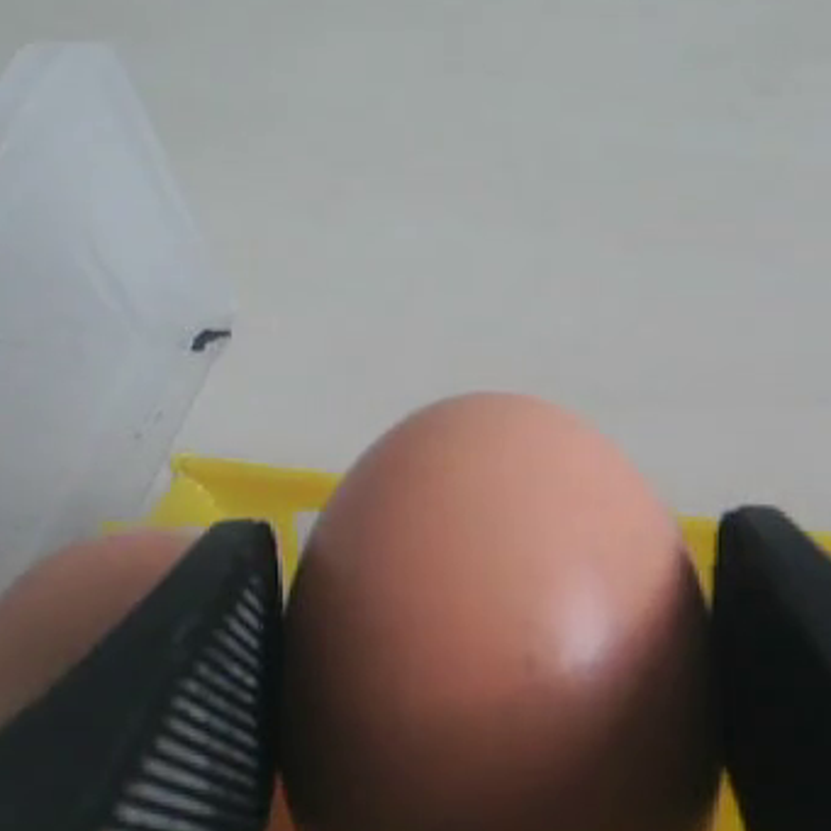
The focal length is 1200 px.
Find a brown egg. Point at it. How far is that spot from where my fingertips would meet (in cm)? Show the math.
Where the fingertips would meet: at (494, 605), depth ~ 12.0 cm
Brown egg: at (500, 707), depth ~ 9.4 cm
Ahead = object depth - fingertip depth = 9.4 - 12.0 = -2.6 cm
Right of the fingertips ~ 0.0 cm
Down from the fingertips ~ 0.1 cm
Straight-line distance = sqrt(ahead**2 + right**2 + down**2) = sqrt((-2.6)**2 + 0.0**2 + 0.1**2) = 2.6 cm
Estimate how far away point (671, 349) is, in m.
0.240
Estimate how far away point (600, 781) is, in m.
0.095
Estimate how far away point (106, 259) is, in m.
0.231
